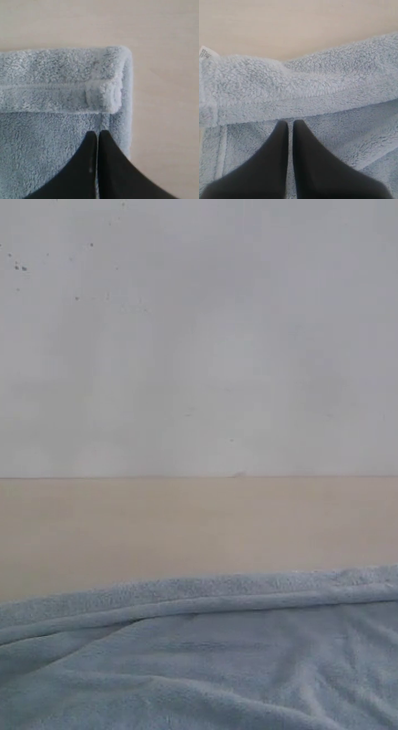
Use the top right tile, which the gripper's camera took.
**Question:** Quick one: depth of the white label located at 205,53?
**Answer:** 7 inches

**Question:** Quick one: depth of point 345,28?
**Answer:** 7 inches

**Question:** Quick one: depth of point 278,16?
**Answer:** 7 inches

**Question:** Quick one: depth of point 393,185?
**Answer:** 7 inches

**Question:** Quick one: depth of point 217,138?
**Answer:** 6 inches

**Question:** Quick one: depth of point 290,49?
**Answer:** 7 inches

